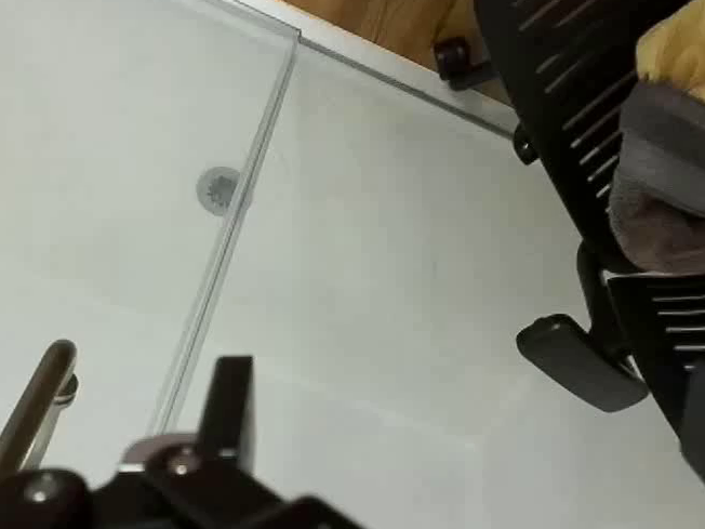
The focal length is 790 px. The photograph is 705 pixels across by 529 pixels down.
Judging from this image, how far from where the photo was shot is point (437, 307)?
1686 mm

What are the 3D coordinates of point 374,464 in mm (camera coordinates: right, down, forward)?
(49, 452, 1775)

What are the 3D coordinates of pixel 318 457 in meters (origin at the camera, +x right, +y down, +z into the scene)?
(-0.076, 0.426, 1.738)

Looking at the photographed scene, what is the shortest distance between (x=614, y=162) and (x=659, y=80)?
0.102 meters

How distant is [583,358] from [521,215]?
87.2cm

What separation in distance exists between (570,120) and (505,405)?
1033mm

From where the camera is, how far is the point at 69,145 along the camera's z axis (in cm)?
157.0

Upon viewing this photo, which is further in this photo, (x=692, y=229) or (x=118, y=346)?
(x=118, y=346)

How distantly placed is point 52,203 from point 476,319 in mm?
928

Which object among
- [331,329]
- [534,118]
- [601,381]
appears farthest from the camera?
[331,329]

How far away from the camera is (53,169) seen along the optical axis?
5.273 ft

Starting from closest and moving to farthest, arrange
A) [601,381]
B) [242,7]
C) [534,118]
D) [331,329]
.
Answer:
[601,381], [534,118], [242,7], [331,329]

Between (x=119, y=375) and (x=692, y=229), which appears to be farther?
(x=119, y=375)

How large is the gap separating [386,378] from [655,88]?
1075mm

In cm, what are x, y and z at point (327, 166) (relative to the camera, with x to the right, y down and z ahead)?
(-4.9, -18.6, 151.0)

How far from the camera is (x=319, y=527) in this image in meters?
0.092

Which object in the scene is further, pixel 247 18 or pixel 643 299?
pixel 247 18

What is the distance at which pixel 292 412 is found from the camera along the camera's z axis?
70.52 inches

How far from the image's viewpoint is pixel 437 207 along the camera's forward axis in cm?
154.9

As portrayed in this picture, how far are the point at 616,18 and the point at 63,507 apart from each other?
873mm

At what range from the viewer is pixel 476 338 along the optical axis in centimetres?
172.4

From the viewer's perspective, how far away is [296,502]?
97mm

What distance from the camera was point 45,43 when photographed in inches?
57.06
